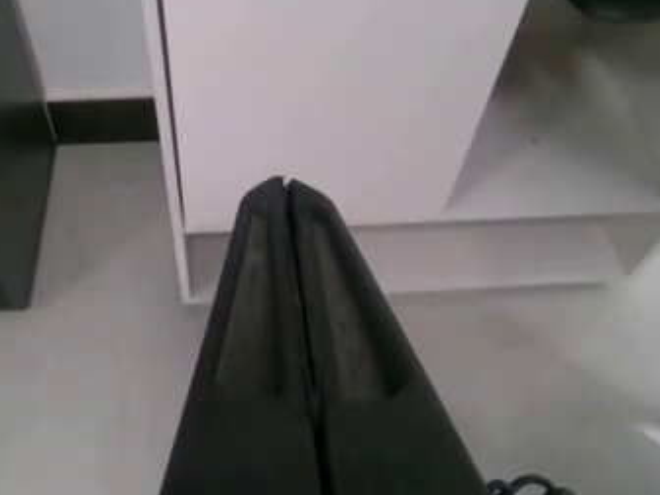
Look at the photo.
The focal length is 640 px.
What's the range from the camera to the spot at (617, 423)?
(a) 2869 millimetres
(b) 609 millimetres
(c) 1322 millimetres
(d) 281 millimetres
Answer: (b)
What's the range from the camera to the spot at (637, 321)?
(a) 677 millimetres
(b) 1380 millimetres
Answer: (a)
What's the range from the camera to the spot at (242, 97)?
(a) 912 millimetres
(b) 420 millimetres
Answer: (b)
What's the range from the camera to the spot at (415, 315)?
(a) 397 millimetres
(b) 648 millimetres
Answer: (b)
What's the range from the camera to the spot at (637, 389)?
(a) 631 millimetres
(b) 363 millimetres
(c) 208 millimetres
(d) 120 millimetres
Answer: (a)
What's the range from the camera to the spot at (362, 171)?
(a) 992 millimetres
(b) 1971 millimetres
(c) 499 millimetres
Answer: (c)
